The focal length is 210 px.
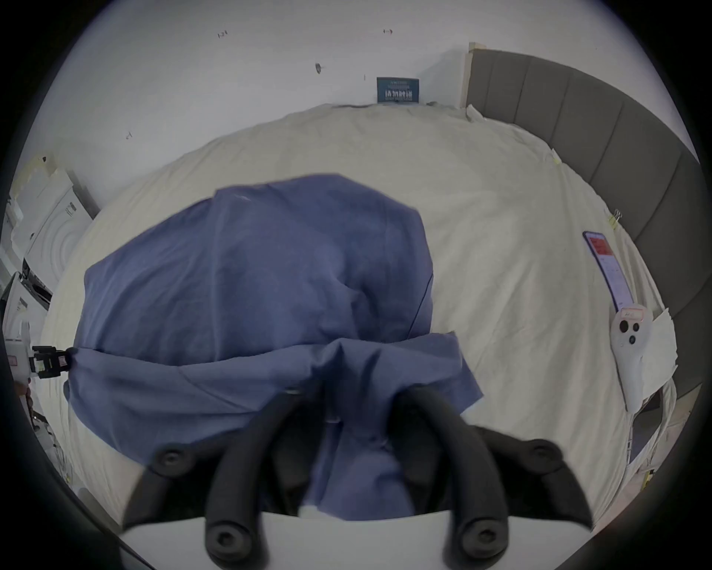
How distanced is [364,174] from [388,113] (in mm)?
400

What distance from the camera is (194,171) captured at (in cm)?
39.0

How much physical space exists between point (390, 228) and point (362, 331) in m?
0.091

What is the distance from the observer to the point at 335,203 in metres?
0.226

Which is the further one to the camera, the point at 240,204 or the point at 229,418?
the point at 240,204

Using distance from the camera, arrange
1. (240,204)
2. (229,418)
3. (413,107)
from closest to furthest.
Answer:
(229,418), (240,204), (413,107)

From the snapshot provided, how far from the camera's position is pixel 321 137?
36.7 cm

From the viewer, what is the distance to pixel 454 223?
0.679 ft

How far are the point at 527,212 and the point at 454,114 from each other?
0.525 m

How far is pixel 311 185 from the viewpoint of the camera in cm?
21.4

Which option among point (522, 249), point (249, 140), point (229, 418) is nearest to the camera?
point (229, 418)

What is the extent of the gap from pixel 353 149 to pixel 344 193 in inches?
6.60

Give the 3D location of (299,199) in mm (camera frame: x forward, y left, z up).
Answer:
(228, 67, 101)

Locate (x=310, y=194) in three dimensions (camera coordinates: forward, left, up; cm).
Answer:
(22.0, 5.1, 10.3)

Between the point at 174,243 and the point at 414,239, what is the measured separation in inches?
12.21

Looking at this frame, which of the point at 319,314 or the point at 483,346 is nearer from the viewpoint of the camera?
the point at 483,346

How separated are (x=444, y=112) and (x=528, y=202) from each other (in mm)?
498

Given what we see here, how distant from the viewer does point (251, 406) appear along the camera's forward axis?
16.2 centimetres

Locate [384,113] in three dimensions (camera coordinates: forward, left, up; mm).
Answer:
(469, -81, 492)

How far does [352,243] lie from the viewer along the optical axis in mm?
223

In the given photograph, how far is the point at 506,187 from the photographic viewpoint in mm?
239

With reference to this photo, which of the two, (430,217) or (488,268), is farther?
(430,217)

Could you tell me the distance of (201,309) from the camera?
0.174 metres
